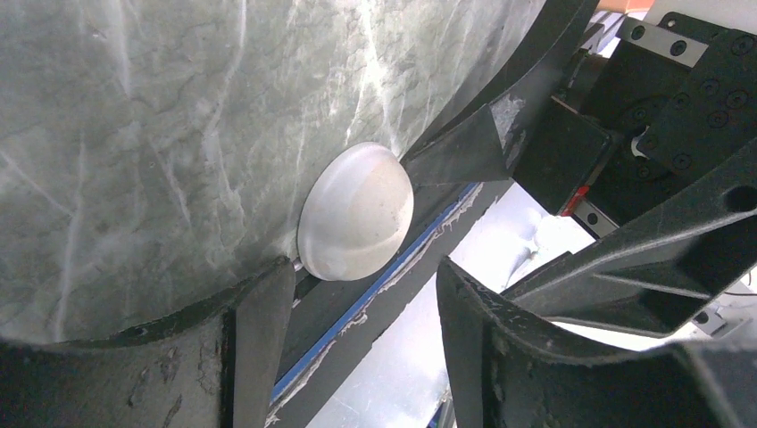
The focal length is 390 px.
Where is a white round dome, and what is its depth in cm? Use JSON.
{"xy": [355, 218], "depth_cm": 14.9}
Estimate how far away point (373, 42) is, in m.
0.139
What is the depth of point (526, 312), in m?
0.091
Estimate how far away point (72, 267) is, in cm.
8.8
